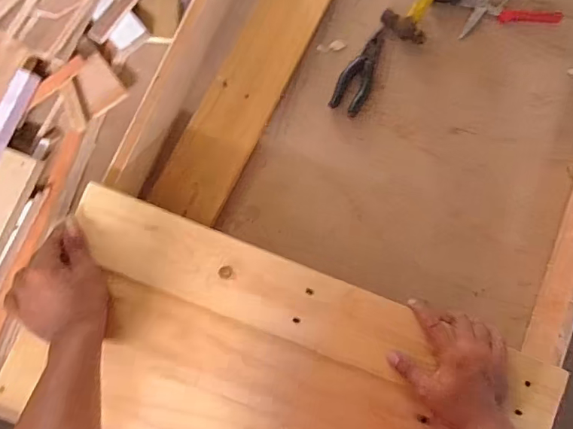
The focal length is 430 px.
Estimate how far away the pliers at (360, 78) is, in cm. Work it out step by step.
Edges: (384, 28), (347, 114)
True size parallel to the image plane ≈ 14.6 cm
Size in the image = sqrt((384 - 347)^2 + (114 - 28)^2) = 94 px
Depth = focal length * true size / size in the image = 430 * 14.6 / 94 = 66.8 cm
